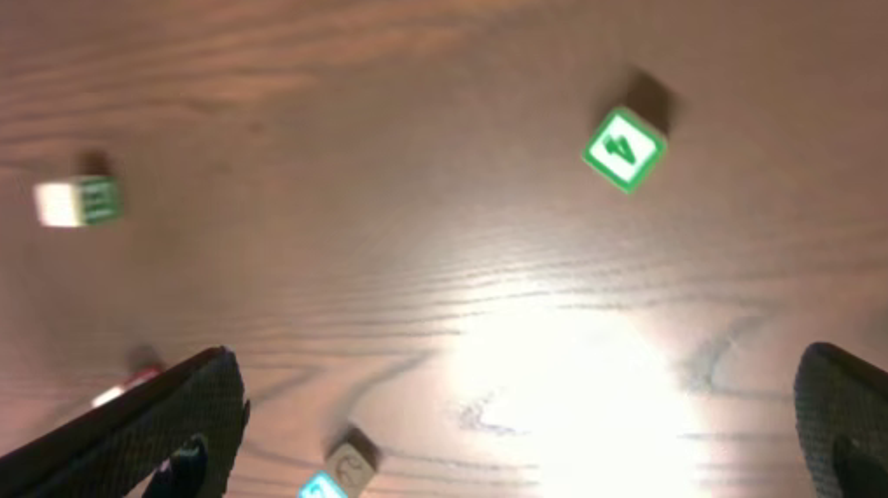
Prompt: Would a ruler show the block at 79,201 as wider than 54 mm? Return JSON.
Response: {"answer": false}

